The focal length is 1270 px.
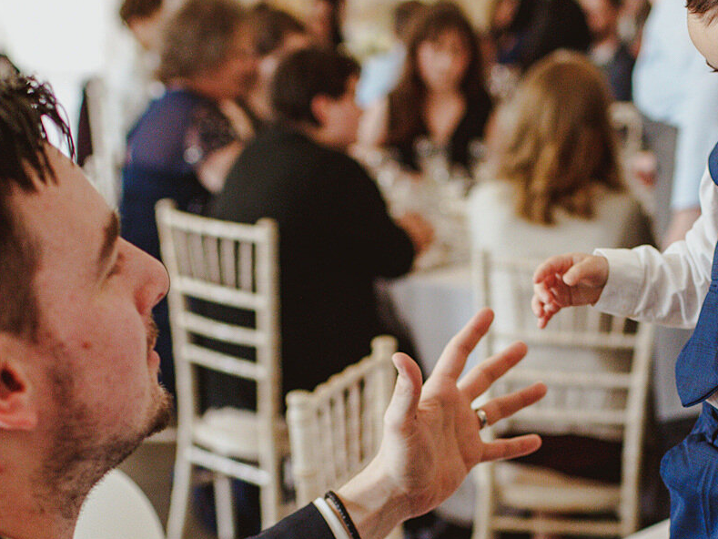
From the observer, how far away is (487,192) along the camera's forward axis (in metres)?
3.58

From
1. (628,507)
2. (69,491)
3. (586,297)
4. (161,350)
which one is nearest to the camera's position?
(69,491)

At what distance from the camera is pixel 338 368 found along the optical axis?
3.68 meters

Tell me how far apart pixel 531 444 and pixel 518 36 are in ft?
22.0

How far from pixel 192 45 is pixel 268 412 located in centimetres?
145

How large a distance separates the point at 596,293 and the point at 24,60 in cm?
1101

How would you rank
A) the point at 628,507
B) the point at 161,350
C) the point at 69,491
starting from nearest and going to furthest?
the point at 69,491 < the point at 628,507 < the point at 161,350

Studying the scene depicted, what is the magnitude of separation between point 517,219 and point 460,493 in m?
0.81

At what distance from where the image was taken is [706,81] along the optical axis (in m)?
3.21

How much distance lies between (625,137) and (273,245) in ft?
12.0

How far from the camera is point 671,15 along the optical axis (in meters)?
3.55

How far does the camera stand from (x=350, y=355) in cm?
369

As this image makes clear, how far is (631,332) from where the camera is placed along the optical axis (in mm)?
3319

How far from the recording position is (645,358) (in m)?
3.06

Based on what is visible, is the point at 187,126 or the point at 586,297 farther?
the point at 187,126

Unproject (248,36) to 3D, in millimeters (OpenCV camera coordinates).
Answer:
(-368, -786, 4488)

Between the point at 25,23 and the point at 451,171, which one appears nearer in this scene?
the point at 451,171

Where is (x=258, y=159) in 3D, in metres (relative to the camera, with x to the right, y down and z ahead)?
(-0.28, -0.30, 3.68)

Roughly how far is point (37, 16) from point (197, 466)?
836 centimetres

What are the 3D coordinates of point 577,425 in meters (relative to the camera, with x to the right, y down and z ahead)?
(0.58, 0.41, 3.34)

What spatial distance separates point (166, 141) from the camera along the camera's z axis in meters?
4.37

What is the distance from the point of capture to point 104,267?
0.91m

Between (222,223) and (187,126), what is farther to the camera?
(187,126)
